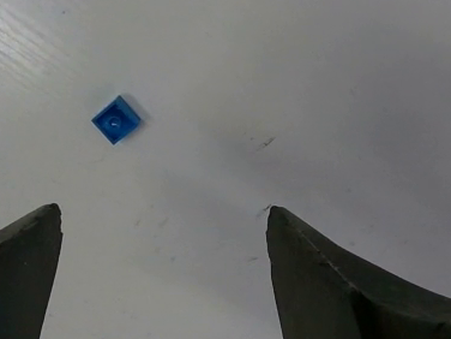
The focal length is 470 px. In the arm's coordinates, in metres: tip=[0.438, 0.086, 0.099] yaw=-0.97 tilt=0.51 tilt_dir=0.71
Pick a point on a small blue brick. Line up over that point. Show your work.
Small blue brick: pixel (116, 120)
Where the gripper would land: (180, 133)
Offset right in the image ≈ -0.030 m
Offset up in the image ≈ 0.008 m
Image right, in the arm's axes = (cos(yaw), sin(yaw)) = (cos(-0.97), sin(-0.97)) = (0.565, -0.825)
Image up, in the arm's axes = (-sin(yaw), cos(yaw)) = (0.825, 0.565)
Move = offset right × image right + offset up × image up = -0.030 × (0.565, -0.825) + 0.008 × (0.825, 0.565) = (-0.010, 0.029) m
Goal = tip + move = (0.438, 0.086) + (-0.010, 0.029) = (0.428, 0.115) m
Distance to move = √((-0.010)² + 0.029²) = 0.031 m
Already lined up (within 0.02 m)? 0.031 ≥ 0.02, so no
